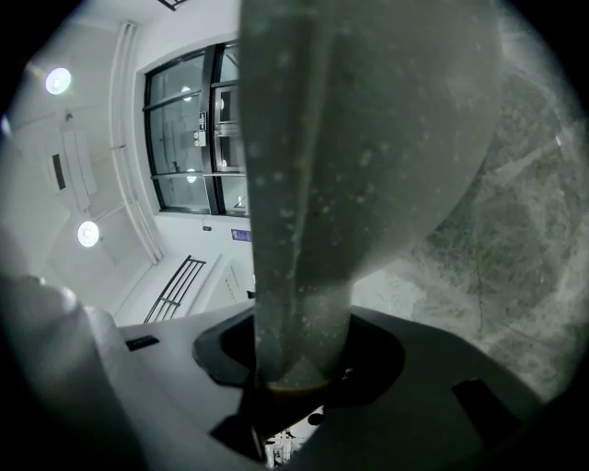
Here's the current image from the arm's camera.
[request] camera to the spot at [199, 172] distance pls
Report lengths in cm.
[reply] roughly 241.1 centimetres
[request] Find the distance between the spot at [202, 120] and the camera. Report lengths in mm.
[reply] roughly 1712 millimetres
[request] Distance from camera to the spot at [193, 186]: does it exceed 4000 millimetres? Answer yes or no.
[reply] no
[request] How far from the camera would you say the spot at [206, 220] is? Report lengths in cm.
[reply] roughly 264.0 centimetres
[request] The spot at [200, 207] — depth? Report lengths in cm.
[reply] roughly 288.4 centimetres
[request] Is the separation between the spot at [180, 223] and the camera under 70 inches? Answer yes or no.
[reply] no
